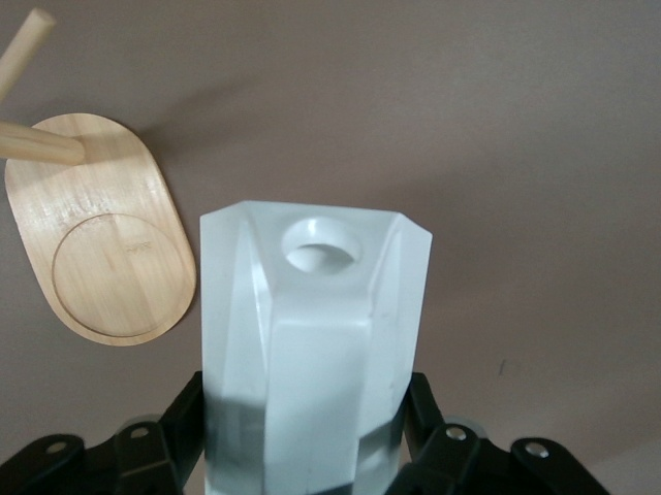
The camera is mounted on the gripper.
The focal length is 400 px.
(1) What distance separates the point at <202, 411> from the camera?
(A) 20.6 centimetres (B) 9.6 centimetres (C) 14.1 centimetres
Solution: (C) 14.1 centimetres
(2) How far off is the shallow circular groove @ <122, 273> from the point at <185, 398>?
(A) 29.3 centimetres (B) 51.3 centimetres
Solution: (A) 29.3 centimetres
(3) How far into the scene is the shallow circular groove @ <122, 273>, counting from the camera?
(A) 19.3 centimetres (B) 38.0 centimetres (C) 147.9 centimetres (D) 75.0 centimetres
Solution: (B) 38.0 centimetres
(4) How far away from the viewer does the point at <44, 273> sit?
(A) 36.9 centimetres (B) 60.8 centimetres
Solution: (A) 36.9 centimetres
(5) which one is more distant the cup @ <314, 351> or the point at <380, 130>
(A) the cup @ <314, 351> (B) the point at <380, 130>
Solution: (B) the point at <380, 130>
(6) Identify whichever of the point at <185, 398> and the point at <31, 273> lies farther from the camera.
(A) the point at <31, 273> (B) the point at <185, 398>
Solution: (A) the point at <31, 273>
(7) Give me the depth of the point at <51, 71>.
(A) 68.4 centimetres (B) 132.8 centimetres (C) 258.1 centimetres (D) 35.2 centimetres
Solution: (D) 35.2 centimetres
